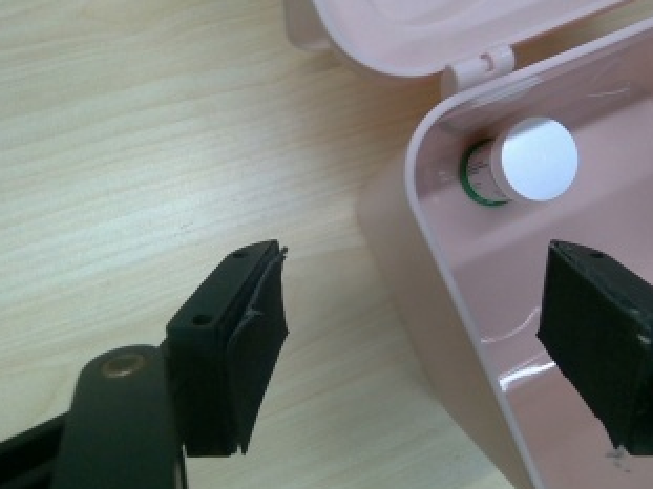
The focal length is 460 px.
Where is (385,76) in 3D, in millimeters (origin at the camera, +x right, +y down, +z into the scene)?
(18, -51, 136)

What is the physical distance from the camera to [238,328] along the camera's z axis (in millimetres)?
76

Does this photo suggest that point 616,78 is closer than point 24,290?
No

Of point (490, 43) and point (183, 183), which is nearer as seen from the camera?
point (490, 43)

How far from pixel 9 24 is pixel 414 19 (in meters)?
0.206

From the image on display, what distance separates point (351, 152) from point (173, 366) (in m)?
0.201

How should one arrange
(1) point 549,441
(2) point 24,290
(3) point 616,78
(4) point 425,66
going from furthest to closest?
(3) point 616,78
(2) point 24,290
(1) point 549,441
(4) point 425,66

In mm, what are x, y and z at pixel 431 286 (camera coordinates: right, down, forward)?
(35, 14, 148)

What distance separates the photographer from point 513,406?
250 millimetres

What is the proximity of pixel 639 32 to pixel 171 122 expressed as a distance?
21.2cm

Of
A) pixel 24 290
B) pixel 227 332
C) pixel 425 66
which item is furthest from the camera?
pixel 24 290

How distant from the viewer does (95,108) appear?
24.3 centimetres

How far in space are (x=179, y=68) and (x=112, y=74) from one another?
1.30 inches

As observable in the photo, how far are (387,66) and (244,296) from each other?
0.087 metres

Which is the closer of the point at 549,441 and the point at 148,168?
the point at 549,441

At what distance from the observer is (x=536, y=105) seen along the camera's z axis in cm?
25.7

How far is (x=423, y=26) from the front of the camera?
0.498 ft

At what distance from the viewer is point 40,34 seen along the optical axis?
0.790ft

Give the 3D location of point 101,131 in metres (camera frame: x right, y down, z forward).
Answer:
(-0.114, -0.058, 0.243)

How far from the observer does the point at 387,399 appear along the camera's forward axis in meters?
0.256

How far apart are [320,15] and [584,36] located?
0.217 metres

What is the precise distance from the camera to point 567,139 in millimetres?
205

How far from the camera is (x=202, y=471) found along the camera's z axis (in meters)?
0.247
